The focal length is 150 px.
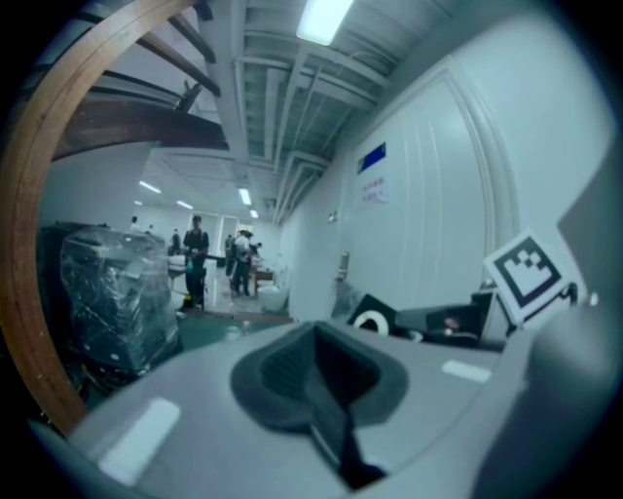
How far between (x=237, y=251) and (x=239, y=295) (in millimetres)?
1079

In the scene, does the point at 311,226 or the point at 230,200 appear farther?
the point at 230,200

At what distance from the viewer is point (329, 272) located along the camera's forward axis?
127.2 centimetres

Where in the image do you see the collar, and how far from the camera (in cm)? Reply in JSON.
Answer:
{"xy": [374, 317], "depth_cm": 20.0}

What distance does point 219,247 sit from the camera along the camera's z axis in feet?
13.35

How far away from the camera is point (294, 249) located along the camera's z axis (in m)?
2.95

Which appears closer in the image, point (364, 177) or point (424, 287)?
point (424, 287)

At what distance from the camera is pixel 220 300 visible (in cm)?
268.4

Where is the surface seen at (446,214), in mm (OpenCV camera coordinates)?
(462, -121, 400)

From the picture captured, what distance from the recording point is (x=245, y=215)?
398.1 cm

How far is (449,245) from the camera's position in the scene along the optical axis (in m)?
0.39

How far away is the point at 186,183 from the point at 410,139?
453.3cm

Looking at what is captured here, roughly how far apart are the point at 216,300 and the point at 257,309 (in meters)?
0.90

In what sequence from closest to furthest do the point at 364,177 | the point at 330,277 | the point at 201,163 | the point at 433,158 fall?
the point at 433,158
the point at 364,177
the point at 330,277
the point at 201,163

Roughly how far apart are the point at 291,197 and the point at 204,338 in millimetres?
2858

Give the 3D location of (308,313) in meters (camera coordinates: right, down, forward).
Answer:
(-0.065, 0.760, 1.657)

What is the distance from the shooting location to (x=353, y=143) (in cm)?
103.7

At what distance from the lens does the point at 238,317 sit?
198.5cm
